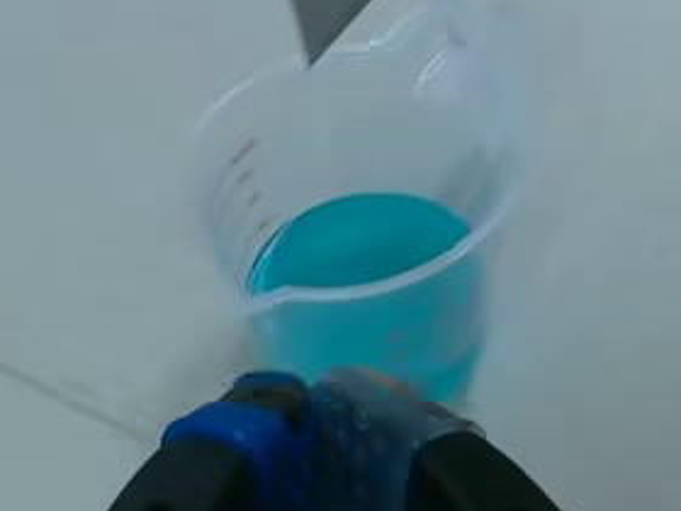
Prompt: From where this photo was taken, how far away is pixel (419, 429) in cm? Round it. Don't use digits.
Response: eleven centimetres

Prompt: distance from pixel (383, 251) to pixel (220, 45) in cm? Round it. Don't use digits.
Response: fifteen centimetres

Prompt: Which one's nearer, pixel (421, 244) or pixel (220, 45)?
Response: pixel (421, 244)

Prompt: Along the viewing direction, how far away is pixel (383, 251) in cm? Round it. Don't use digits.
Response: thirty-three centimetres

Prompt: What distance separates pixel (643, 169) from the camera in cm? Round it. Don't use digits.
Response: thirty-five centimetres

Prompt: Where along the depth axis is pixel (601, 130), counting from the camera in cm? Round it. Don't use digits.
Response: thirty-seven centimetres

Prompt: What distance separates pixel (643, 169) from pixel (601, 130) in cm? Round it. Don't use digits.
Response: two centimetres

